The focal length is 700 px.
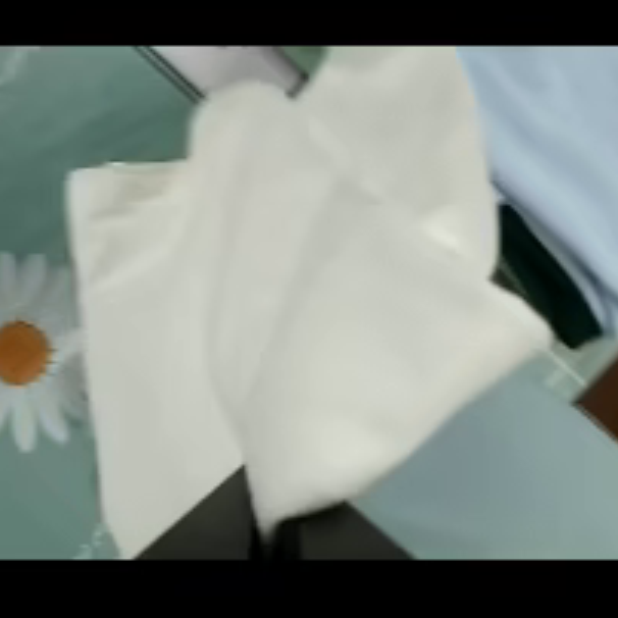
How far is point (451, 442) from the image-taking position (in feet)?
1.576

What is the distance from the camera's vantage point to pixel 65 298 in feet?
1.442

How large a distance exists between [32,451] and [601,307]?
389mm

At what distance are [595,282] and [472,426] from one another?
0.413 ft

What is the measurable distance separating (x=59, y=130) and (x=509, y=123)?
0.933 ft

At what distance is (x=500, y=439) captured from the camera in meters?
0.484

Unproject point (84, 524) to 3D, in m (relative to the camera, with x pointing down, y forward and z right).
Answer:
(0.142, 0.448, -0.148)

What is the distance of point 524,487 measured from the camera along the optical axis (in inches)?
19.20

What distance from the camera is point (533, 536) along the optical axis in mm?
491

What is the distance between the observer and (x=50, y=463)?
1.453 ft

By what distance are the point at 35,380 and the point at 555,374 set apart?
345 millimetres

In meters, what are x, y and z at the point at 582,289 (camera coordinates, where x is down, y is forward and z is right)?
(-0.013, 0.484, 0.183)

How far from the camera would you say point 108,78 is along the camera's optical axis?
0.438 meters

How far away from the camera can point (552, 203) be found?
471 mm

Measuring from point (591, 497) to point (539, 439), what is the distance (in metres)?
0.057

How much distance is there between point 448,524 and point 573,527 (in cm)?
8.8

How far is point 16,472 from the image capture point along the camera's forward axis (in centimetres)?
44.1

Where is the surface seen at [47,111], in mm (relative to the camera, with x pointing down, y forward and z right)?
(-123, 434, -163)
